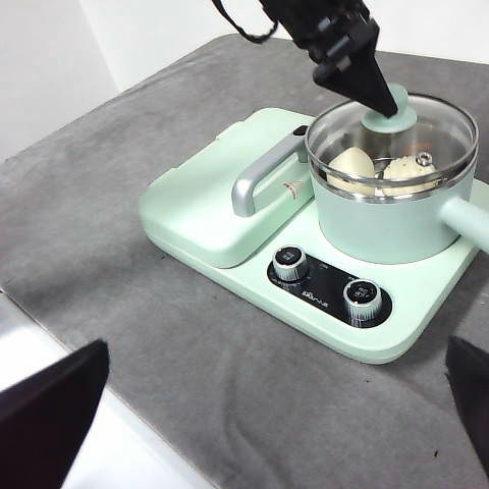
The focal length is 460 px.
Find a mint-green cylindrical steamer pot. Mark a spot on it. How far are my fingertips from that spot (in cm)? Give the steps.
Where the fingertips would meet: pixel (280, 353), depth: about 12.3 cm
Mint-green cylindrical steamer pot: pixel (389, 226), depth: about 41.4 cm
Forward = object depth - fingertip depth = 41.4 - 12.3 = 29.1 cm
Right of the fingertips: about 10.0 cm
Down from the fingertips: about -4.4 cm
Total distance = sqrt(forward^2 + right^2 + down^2) = sqrt(29.1^2 + 10.0^2 + (-4.4)^2) = 31.1 cm
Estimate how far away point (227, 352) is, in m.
0.474
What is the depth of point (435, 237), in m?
0.428
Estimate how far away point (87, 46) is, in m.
1.539
